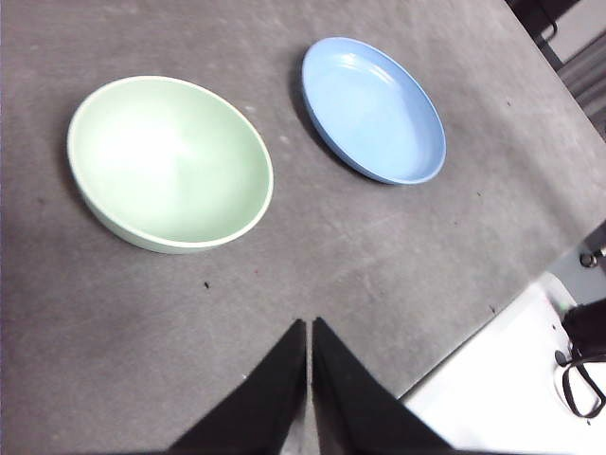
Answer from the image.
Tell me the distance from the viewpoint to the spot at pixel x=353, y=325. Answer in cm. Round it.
Roughly 37 centimeters.

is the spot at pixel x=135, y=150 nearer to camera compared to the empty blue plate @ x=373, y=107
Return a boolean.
True

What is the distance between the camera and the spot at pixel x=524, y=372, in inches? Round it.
Roughly 18 inches.

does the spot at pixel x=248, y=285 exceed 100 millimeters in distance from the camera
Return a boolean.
True

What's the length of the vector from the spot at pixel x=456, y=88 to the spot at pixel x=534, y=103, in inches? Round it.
Roughly 9 inches.

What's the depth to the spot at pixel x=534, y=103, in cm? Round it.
Roughly 79 centimeters.

